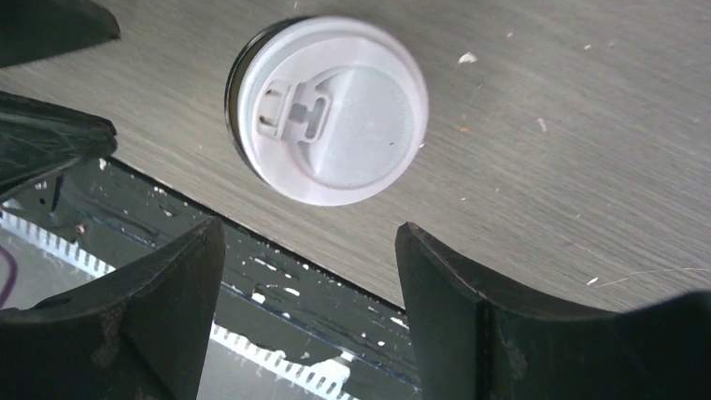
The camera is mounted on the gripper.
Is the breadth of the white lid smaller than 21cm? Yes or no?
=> yes
